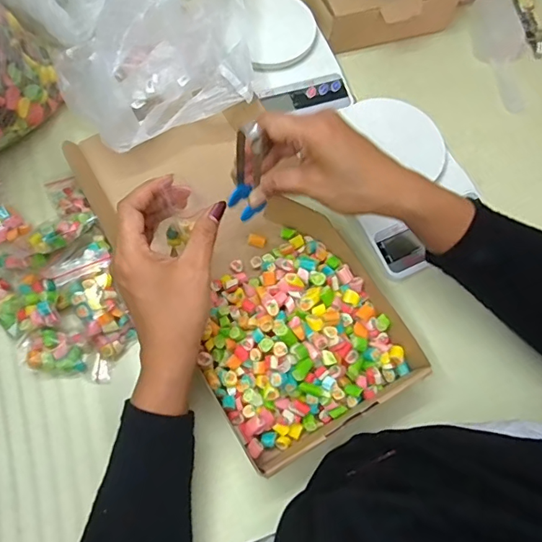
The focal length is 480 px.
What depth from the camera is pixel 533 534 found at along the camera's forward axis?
0.235m

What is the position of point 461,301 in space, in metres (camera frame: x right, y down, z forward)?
(0.174, 0.028, 0.471)

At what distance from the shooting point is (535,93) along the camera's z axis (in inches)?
22.84

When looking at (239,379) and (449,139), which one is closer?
(239,379)

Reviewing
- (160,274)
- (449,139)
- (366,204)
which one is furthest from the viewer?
(449,139)

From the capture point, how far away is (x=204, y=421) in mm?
411

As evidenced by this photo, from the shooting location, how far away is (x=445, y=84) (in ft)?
1.926

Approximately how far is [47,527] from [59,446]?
6.0 centimetres

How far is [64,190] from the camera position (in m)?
0.466

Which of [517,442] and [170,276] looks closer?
[517,442]

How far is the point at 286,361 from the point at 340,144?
0.177 meters

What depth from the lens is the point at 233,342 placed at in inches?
15.88

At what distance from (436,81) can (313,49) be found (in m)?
0.156

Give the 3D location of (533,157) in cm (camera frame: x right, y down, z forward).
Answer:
(29.3, -13.0, 57.4)

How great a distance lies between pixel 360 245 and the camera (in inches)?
19.45

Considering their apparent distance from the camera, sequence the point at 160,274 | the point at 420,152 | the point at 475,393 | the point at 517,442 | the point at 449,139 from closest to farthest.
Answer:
the point at 517,442, the point at 160,274, the point at 475,393, the point at 420,152, the point at 449,139

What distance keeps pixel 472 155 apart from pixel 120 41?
400mm

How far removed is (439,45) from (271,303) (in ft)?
1.369

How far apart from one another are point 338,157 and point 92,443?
309mm

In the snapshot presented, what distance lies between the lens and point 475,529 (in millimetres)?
251

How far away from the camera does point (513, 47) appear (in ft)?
1.949

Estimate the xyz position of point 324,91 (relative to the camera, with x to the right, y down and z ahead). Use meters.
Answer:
(0.057, -0.199, 0.532)

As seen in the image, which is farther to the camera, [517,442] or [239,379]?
[239,379]
